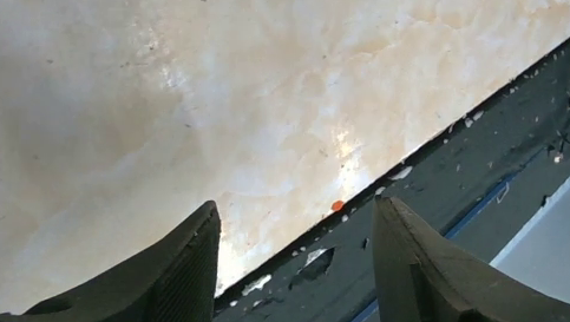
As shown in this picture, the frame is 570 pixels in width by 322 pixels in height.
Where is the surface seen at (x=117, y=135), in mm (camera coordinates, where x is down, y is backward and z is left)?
(-8, -153, 50)

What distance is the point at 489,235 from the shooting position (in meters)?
0.327

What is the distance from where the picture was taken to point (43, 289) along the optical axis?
15.3 centimetres

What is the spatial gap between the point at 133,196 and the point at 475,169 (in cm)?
21.0

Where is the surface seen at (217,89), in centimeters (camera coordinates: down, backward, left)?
(-2.4, -17.0, 2.2)

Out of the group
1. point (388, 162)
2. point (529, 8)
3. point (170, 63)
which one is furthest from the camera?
point (529, 8)

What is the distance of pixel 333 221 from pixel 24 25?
0.487 feet

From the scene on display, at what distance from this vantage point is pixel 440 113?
261mm

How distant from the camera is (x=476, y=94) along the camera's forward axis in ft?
0.916

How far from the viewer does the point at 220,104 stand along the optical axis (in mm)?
173

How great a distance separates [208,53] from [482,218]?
22.2cm

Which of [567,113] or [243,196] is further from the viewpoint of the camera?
[567,113]

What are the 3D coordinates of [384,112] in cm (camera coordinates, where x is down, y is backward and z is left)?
(-2.2, -23.0, -4.5)

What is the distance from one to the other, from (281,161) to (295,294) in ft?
0.214

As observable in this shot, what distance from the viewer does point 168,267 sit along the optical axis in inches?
3.74

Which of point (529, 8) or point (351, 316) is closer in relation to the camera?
point (351, 316)

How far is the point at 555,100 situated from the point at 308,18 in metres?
0.237

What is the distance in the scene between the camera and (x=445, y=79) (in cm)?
25.5

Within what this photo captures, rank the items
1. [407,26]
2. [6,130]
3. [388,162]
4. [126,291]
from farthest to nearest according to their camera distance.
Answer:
[388,162] → [407,26] → [6,130] → [126,291]

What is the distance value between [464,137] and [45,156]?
0.217m

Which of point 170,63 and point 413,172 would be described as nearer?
point 170,63

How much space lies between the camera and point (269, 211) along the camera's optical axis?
0.667 feet

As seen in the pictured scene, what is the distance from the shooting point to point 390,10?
21.3 centimetres
